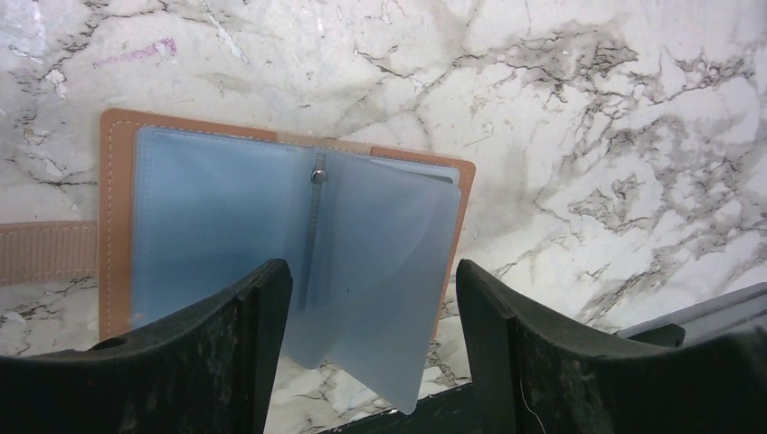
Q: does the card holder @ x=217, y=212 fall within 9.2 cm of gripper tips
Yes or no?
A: yes
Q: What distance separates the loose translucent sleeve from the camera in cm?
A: about 15 cm
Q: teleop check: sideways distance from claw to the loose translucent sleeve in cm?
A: 1 cm right
